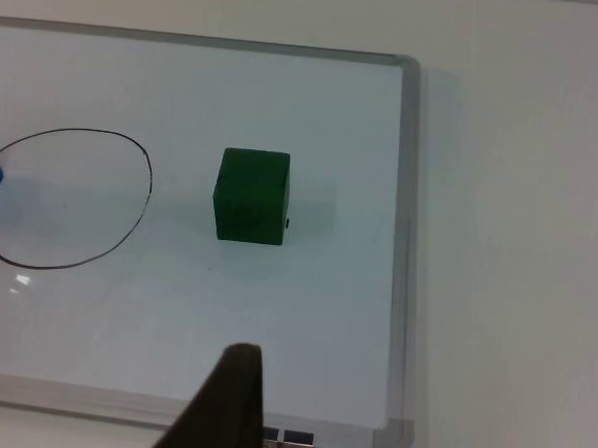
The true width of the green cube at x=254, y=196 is 0.051 m.
